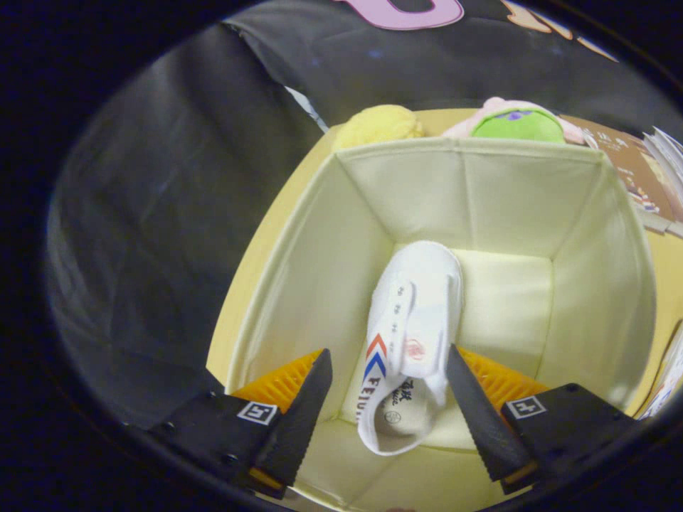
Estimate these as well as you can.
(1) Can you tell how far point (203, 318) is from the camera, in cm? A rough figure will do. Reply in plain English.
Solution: The z-distance from the camera to point (203, 318) is 60 cm.
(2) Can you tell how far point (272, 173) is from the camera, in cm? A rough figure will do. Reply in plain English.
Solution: The z-distance from the camera to point (272, 173) is 73 cm.
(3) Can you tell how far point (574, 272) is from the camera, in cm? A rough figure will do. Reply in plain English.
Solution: The z-distance from the camera to point (574, 272) is 12 cm.
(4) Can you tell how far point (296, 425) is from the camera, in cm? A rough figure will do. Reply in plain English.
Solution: The z-distance from the camera to point (296, 425) is 7 cm.
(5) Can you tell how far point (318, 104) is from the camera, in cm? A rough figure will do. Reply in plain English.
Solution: The z-distance from the camera to point (318, 104) is 66 cm.
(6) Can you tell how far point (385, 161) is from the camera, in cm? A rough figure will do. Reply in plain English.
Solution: The z-distance from the camera to point (385, 161) is 16 cm.
